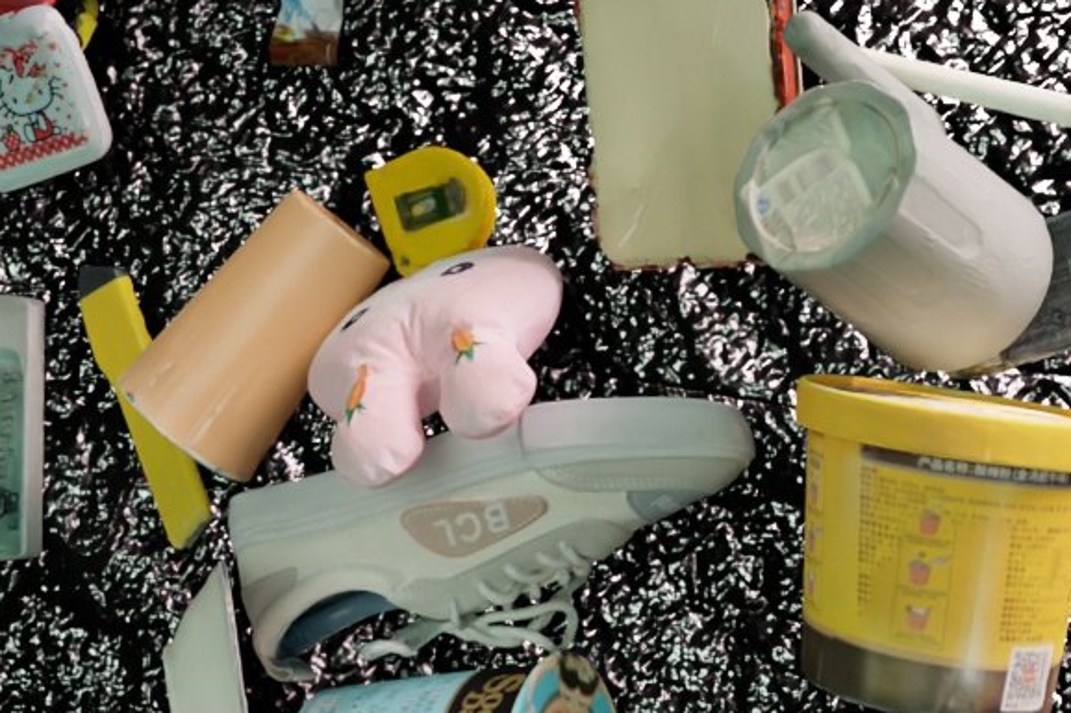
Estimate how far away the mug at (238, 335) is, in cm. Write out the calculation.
Edges: (344, 223), (173, 444)
True span ≈ 13.1 cm
Span in the image = √((344 − 173)² + (444 − 223)²) = 279 px
Focal length ≈ 1700 px
Depth = focal length × true span ÷ span in the image = 1700 × 13.1 ÷ 279 = 79.8 cm
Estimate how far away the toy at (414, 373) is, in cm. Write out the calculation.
Edges: (308, 394), (562, 281)
True span ≈ 11.8 cm
Span in the image = √((562 − 308)² + (394 − 281)²) = 278 px
Depth = focal length × true span ÷ span in the image = 1700 × 11.8 ÷ 278 = 72.2 cm
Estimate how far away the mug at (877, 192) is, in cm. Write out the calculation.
Edges: (767, 122), (1033, 319)
True span ≈ 13.0 cm
Span in the image = √((1033 − 767)² + (319 − 122)²) = 331 px
Depth = focal length × true span ÷ span in the image = 1700 × 13.0 ÷ 331 = 66.8 cm
